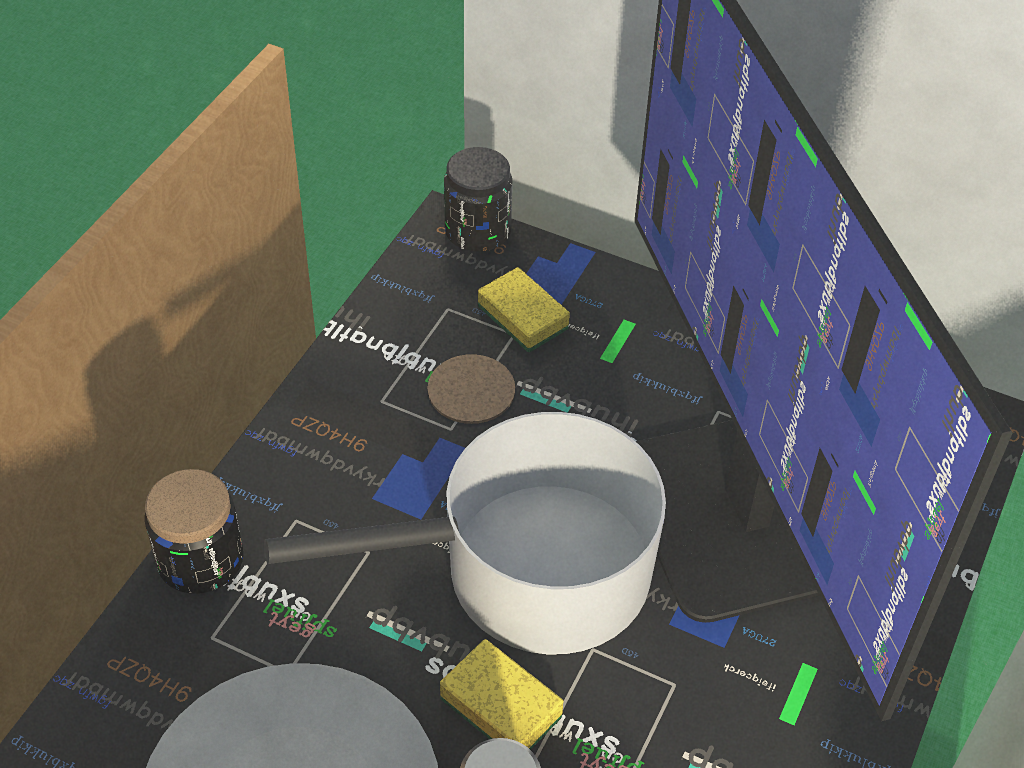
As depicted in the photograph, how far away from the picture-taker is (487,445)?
147.6cm

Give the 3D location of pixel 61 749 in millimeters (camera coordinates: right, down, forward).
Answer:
(-397, 322, 1369)

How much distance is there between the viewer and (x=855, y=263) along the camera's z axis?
3.711 feet

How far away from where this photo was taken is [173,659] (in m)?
1.430

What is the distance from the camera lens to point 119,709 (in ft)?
4.579

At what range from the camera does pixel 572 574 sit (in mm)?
1494

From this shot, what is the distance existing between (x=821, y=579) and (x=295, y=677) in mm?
475

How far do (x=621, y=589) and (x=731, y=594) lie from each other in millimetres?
143

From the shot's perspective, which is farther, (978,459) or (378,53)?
(378,53)

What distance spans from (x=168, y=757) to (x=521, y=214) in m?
0.874

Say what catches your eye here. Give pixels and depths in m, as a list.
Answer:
- jar [193,531]: 1.404 m
- monitor [800,365]: 1.272 m

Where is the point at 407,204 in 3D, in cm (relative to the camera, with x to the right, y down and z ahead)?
(-20.9, -35.8, 310.0)

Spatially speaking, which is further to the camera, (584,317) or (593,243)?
(593,243)

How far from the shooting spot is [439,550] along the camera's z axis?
1.514m

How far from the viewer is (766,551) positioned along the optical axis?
1.509 m

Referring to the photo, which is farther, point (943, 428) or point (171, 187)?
point (171, 187)

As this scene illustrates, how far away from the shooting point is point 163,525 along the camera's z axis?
140.8 cm

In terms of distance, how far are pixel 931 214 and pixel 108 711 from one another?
981 millimetres
